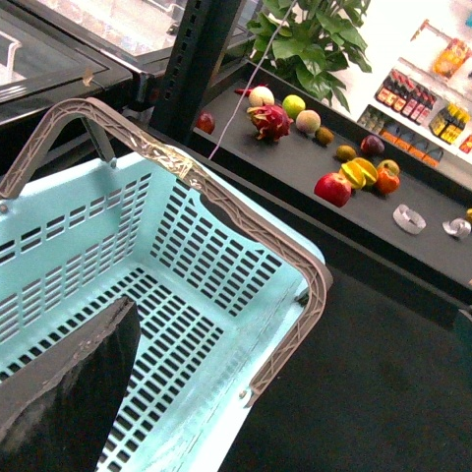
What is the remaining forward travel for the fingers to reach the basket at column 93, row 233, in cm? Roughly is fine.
33 centimetres or so.
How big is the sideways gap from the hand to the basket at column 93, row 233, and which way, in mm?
Something like 201 millimetres left.
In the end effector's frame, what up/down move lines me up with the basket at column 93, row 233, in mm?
The gripper should go 152 millimetres down.
